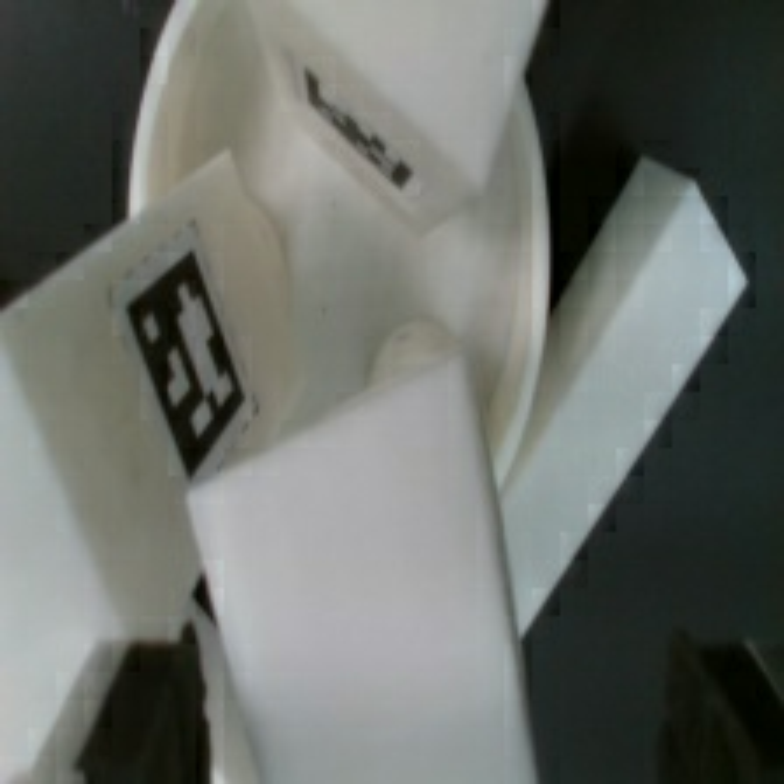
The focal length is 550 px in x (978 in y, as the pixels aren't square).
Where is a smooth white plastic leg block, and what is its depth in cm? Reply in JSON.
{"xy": [355, 568], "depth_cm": 6.7}
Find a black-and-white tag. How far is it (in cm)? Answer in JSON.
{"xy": [166, 309], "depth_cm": 10.3}
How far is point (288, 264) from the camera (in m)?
0.155
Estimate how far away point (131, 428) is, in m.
0.091
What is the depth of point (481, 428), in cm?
6.6
